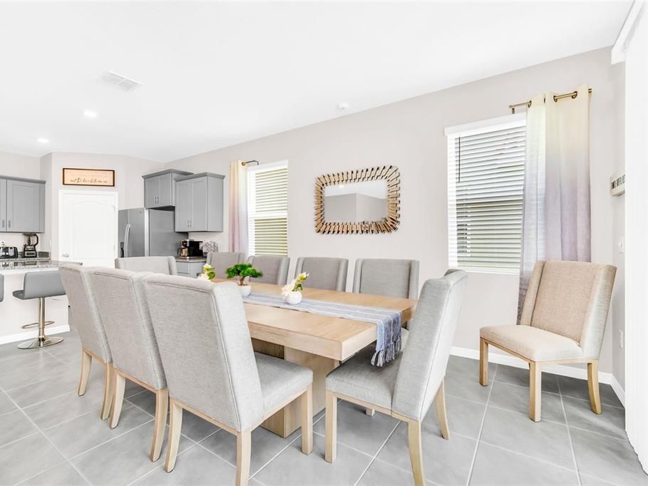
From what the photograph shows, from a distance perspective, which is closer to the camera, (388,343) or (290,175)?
(388,343)

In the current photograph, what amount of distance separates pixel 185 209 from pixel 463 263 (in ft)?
13.8

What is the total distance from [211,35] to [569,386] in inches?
146

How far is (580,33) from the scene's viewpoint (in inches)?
87.2

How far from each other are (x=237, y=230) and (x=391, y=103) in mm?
2770

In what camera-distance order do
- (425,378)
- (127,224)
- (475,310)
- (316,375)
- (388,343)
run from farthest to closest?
(127,224) → (475,310) → (316,375) → (388,343) → (425,378)

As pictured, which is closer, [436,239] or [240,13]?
[240,13]

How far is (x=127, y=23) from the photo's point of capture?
220cm

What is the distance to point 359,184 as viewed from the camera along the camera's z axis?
141 inches

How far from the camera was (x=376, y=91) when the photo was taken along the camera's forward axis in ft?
10.3

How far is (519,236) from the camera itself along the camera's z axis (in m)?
2.76

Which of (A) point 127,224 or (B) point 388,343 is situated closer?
(B) point 388,343

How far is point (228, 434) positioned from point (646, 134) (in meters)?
2.70

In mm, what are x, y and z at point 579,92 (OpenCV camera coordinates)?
(1996, -1174, 2390)

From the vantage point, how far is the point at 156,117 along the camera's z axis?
388cm

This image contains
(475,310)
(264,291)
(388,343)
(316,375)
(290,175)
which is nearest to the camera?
(388,343)

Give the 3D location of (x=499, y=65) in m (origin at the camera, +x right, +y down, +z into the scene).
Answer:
(1.50, -1.52, 2.65)

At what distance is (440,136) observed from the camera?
3.09 metres

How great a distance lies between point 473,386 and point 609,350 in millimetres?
1114

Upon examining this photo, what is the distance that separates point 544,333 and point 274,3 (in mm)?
2823

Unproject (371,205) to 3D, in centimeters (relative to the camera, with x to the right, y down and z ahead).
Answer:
(54, -42, 350)

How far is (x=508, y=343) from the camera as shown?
2097mm

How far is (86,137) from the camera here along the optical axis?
4575mm
